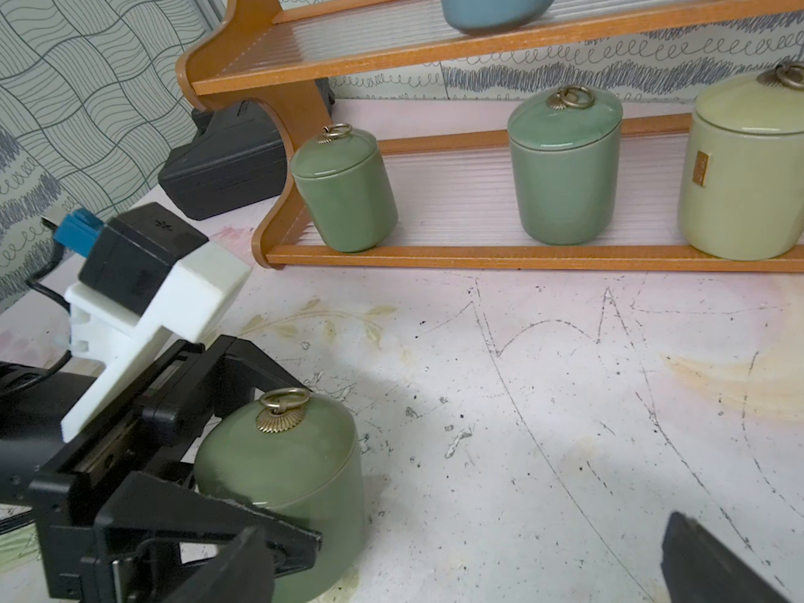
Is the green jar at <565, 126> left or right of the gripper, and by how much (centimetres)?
right: 6.5 cm
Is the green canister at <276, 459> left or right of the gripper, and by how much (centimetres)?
left: 8.7 cm
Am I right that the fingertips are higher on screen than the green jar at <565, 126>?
no
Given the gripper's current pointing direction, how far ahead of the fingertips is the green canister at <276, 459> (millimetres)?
77 mm
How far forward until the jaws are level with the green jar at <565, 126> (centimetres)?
23.3 cm
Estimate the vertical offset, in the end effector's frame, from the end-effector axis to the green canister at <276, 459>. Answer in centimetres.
down: 5.2 cm
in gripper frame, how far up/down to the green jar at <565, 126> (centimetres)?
up: 6.9 cm
